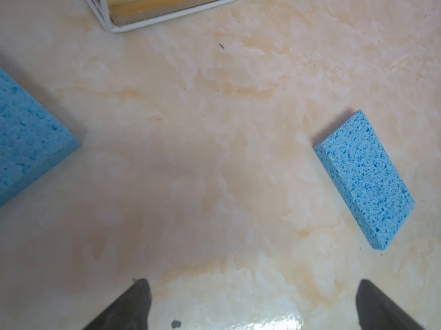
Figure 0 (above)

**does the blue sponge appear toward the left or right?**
right

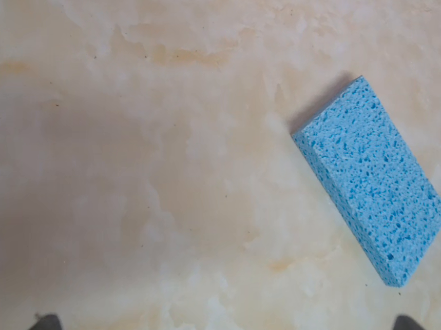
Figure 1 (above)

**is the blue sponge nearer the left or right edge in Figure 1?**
right

